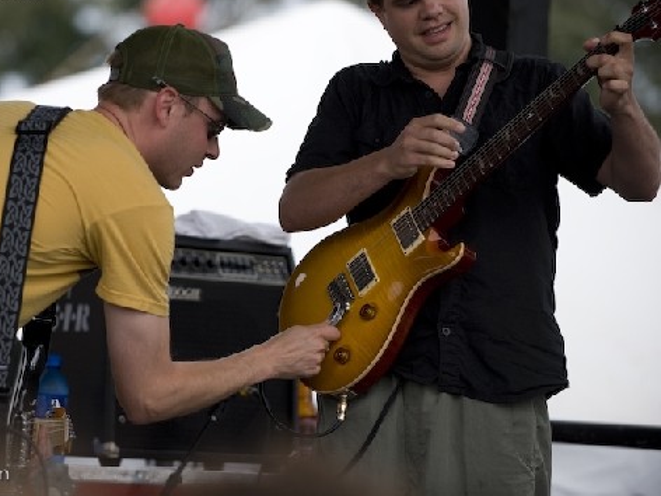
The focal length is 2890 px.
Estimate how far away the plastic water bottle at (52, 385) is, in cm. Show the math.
Endpoints: (53, 353), (49, 417)
Actual size ≈ 20.0 cm
Size in the image = sqrt((53 - 49)^2 + (417 - 353)^2) = 64 px
Depth = focal length * actual size / size in the image = 2890 * 20.0 / 64 = 903.1 cm
